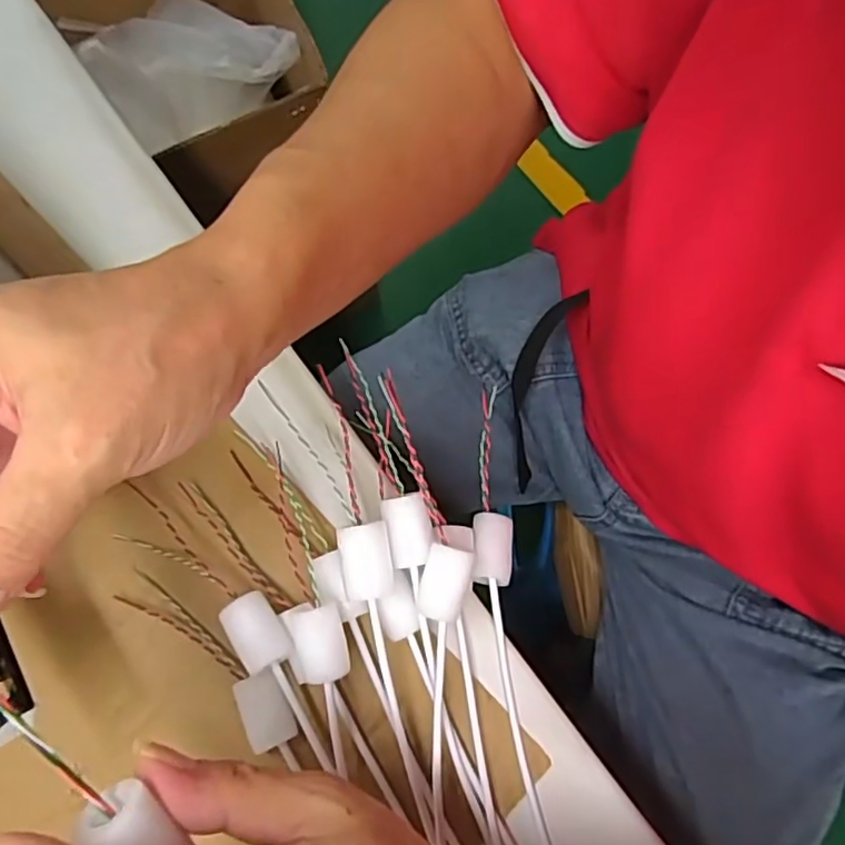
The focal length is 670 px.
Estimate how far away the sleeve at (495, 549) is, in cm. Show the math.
Edges: (498, 513), (498, 586)
Physical size ≈ 3.7 cm
Size in pixels = 586 - 513 = 73 px
Distance from the camera = focal length × physical size / size in pixels = 670 × 3.7 / 73 = 34.0 cm
